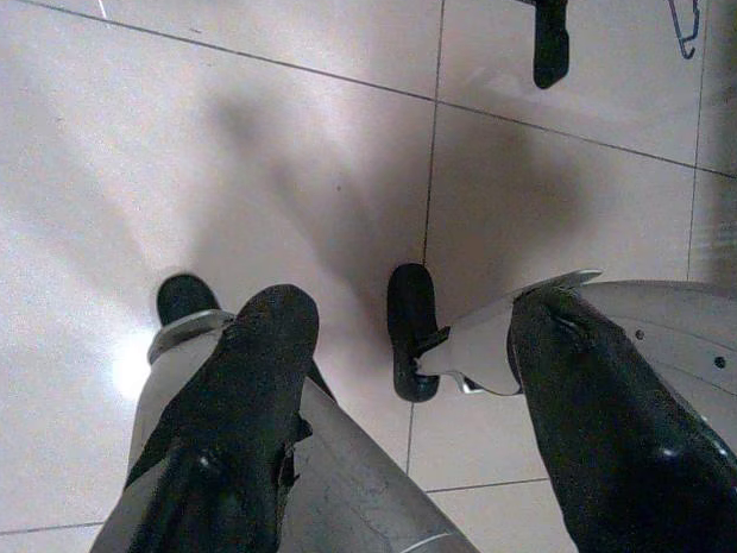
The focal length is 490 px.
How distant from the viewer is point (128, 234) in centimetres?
54.6

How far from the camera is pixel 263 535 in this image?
6.6 centimetres

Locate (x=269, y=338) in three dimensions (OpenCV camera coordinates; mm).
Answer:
(-17, 10, 81)

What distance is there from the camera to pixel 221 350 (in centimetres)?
7.9

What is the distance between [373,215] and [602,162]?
0.40 m

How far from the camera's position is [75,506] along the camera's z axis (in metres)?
0.55

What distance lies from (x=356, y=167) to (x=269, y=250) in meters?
0.15

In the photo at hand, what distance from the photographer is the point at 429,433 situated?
0.69 metres

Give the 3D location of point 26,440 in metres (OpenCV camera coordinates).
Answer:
(-0.373, 0.179, 0.532)

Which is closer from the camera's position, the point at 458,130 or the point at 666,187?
the point at 458,130

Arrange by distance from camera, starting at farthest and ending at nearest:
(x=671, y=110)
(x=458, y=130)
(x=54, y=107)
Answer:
(x=671, y=110), (x=458, y=130), (x=54, y=107)

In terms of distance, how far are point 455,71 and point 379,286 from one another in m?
0.31

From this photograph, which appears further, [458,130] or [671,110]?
[671,110]

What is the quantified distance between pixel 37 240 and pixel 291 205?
0.28 m

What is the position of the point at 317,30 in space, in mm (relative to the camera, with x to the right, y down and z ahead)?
(-62, -303, 597)

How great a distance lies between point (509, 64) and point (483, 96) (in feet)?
0.21

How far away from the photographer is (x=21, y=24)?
50.0 centimetres

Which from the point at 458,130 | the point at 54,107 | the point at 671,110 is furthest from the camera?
the point at 671,110

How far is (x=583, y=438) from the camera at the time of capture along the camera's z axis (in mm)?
71

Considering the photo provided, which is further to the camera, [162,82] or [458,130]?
[458,130]

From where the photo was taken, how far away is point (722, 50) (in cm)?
85.2

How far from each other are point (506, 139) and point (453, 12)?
0.19 m

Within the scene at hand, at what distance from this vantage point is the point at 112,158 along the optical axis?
21.07 inches
